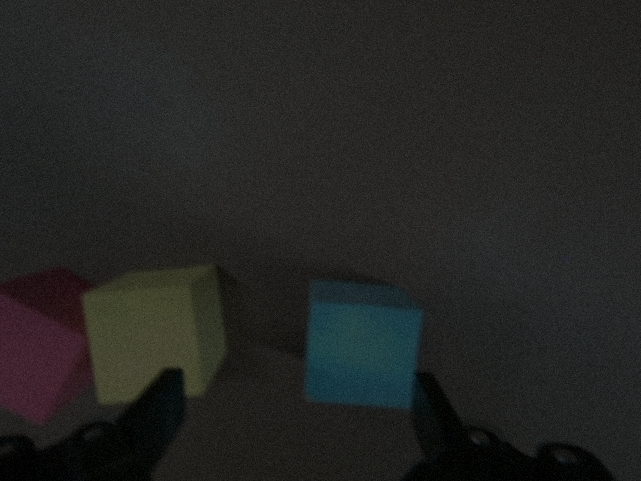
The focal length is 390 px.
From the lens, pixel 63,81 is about 250 millimeters away.
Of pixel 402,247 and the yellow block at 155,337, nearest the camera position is the yellow block at 155,337.
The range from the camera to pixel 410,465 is 291 millimeters.
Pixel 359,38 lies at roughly 252 millimeters from the camera.
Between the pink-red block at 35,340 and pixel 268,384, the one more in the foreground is the pink-red block at 35,340.
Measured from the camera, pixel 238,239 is 266 millimeters away.
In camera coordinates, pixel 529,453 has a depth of 293 millimeters.
